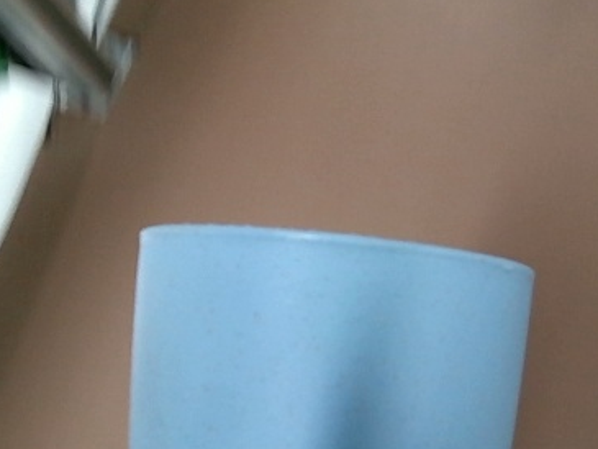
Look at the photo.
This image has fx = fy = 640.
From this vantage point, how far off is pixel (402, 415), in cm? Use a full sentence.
In this image, the depth of pixel (402, 415) is roughly 9.1 cm.
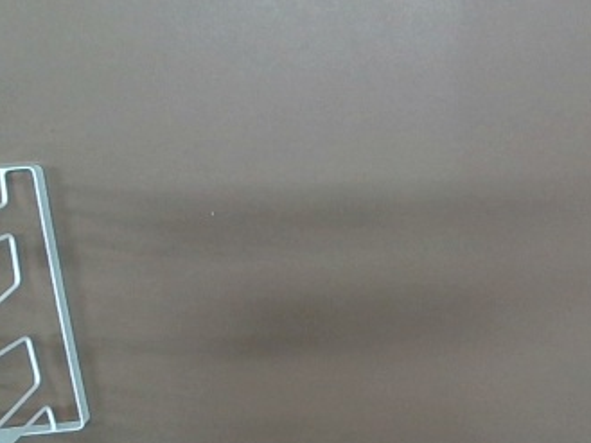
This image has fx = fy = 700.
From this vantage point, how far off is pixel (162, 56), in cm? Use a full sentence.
In this image, the depth of pixel (162, 56) is roughly 55.1 cm.
